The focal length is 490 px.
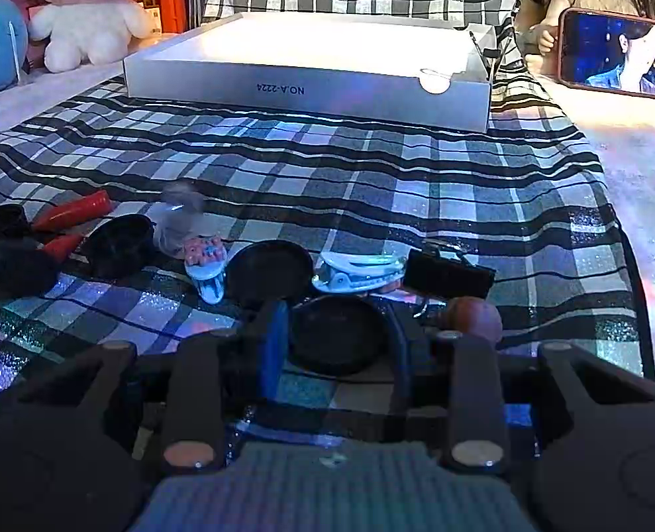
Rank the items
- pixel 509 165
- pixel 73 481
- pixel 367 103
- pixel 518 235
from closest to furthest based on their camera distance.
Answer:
pixel 73 481 → pixel 518 235 → pixel 509 165 → pixel 367 103

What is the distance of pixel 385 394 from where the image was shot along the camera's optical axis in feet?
0.489

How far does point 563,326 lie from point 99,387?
0.494 feet

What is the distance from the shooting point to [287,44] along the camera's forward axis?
50.3 centimetres

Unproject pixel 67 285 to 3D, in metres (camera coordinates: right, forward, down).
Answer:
(-0.112, 0.194, 0.012)

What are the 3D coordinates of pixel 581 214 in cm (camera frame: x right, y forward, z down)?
(12.0, 21.1, -2.1)

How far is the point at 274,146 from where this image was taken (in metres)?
0.296

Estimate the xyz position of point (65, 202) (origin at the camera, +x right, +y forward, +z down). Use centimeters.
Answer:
(-14.8, 24.9, -3.2)

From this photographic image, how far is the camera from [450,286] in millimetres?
183

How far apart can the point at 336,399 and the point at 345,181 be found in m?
0.136

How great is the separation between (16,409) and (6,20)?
586 mm

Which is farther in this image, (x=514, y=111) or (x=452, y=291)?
(x=514, y=111)

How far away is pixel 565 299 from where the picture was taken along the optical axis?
0.576ft

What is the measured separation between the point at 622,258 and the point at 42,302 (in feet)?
0.810

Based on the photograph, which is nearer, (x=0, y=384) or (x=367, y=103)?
(x=0, y=384)

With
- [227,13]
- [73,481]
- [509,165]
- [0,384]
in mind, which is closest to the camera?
[73,481]

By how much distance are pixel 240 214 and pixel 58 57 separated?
1.545ft

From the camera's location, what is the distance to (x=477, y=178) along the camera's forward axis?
0.857ft

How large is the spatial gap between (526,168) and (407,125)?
93 mm

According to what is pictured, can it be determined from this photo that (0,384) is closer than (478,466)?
No

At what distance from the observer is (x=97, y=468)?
0.177ft

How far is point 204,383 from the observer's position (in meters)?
0.078

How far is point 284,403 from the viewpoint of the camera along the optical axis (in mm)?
148
